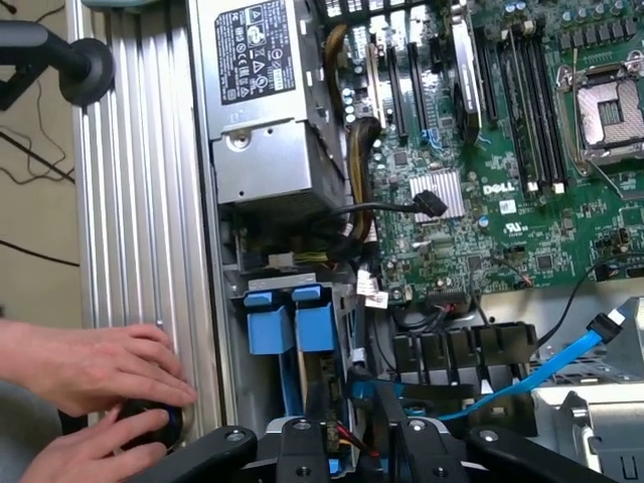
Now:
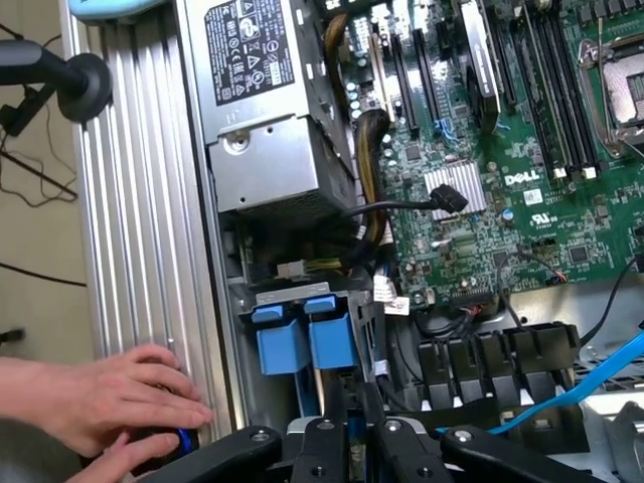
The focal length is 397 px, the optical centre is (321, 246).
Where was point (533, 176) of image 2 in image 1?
[509, 188]
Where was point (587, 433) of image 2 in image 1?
[536, 420]
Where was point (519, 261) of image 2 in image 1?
[491, 265]
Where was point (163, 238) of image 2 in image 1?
[157, 224]
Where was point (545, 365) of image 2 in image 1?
[506, 359]
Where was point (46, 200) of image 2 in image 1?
[33, 178]
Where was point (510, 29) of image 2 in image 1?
[497, 50]
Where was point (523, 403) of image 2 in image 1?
[483, 391]
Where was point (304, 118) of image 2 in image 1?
[302, 122]
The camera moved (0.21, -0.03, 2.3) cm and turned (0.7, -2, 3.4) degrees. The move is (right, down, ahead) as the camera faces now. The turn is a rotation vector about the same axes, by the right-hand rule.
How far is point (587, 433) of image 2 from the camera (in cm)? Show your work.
Match in image 1: (536, 420)
Lens distortion: small
Corrected for the turn = (536, 420) rotated by (-0.7, 2, -3.4) degrees = (566, 416)
Disparity in x = 566 − 587 = -21 px
Pixels from centre = 566 − 321 = 245 px
Depth = (focal length × move right − pixels from centre × move ahead) ÷ disparity = (397 × 0.21 − 245 × 2.3) ÷ (-21) = (83.37 − 563.5) ÷ (-21) = -480.13 ÷ (-21) = 22.9 cm
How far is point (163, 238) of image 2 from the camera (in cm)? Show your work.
Match in image 1: (157, 224)
Lens distortion: small
Corrected for the turn = (157, 224) rotated by (-0.7, 2, -3.4) degrees = (172, 238)
Disparity in x = 172 − 163 = 9 px, too small to triangulate
Depth by eye ≈ 44.5 cm
